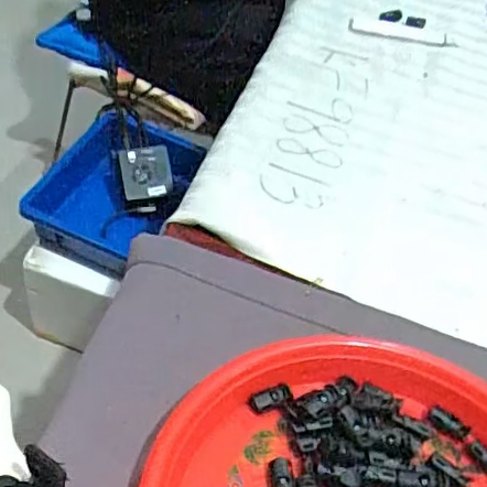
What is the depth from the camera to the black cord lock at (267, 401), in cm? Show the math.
Opposite edges: (249, 407), (292, 393)
Real span parallel to the image plane ≈ 2.9 cm
Span in the image = √((292 - 249)² + (407 - 393)²) = 45 px
Focal length ≈ 640 px
Depth = focal length · real span / span in the image = 640 · 2.9 / 45 = 41.2 cm
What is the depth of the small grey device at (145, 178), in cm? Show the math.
Opposite edges: (150, 145), (150, 205)
Real span parallel to the image plane ≈ 8.4 cm
Span in the image = 205 - 145 = 60 px
Depth = focal length · real span / span in the image = 640 · 8.4 / 60 = 89.6 cm
